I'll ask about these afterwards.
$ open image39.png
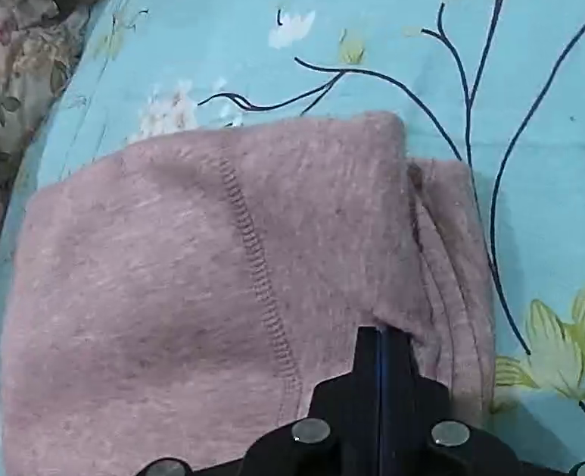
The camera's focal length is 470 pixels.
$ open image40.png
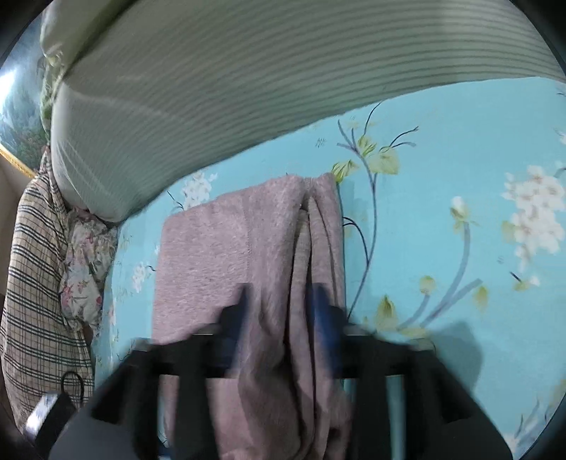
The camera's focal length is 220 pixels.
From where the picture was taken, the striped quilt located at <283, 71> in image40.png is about 18.2 cm away.
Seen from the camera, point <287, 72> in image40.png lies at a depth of 18.3 cm.
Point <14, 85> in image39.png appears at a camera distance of 47.1 cm.
